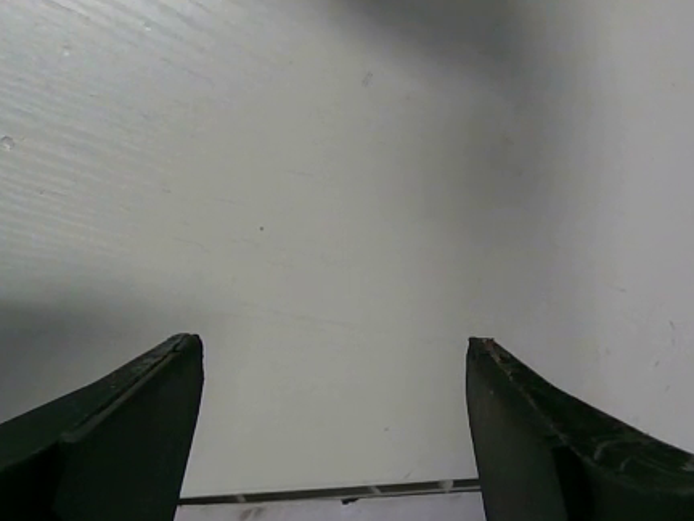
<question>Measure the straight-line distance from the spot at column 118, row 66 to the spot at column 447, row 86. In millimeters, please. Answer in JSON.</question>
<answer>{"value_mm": 155}</answer>
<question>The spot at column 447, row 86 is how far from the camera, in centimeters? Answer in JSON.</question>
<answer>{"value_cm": 30.2}</answer>
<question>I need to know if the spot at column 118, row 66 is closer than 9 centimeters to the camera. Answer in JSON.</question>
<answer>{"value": false}</answer>
